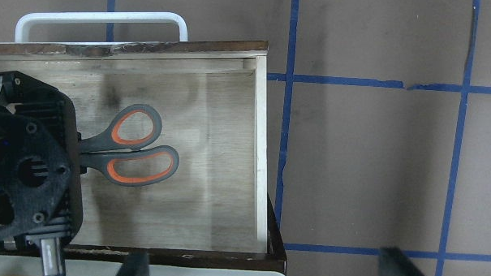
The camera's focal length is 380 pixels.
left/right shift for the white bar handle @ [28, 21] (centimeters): left 21.2
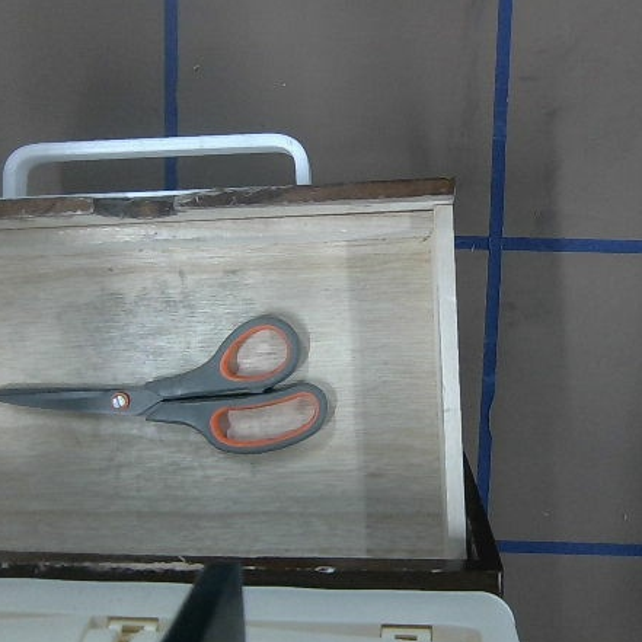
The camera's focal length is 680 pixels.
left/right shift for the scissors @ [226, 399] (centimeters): left 11.1
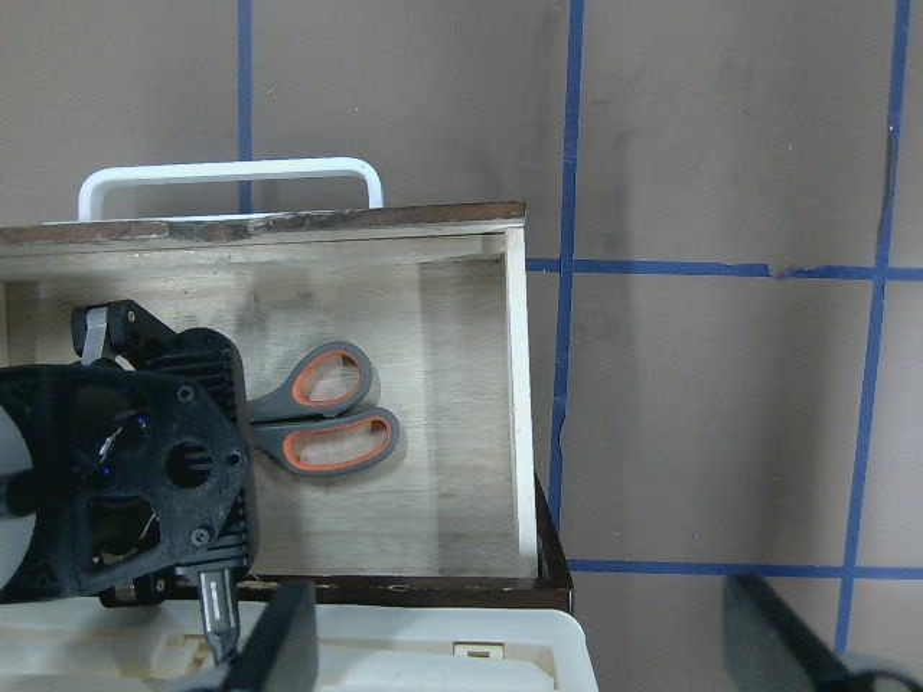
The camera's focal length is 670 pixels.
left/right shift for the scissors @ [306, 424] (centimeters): left 10.5
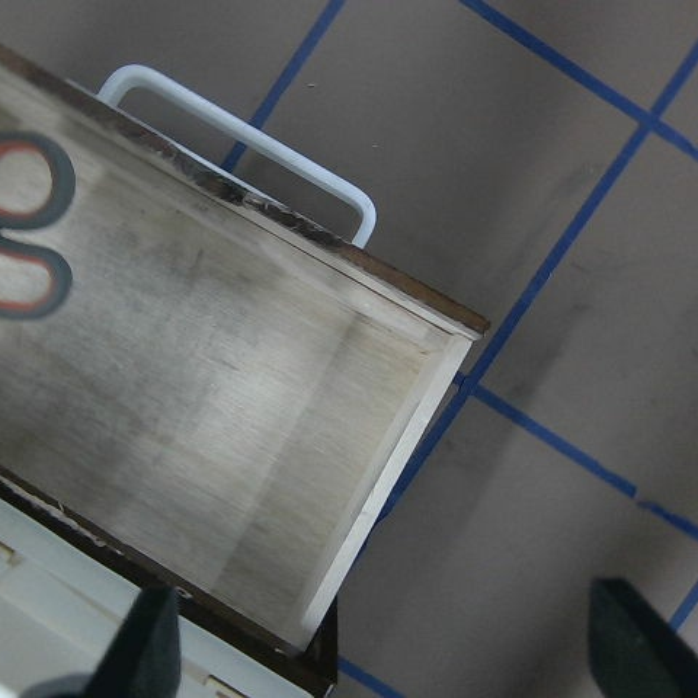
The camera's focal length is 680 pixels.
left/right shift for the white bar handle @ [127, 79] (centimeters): left 12.3
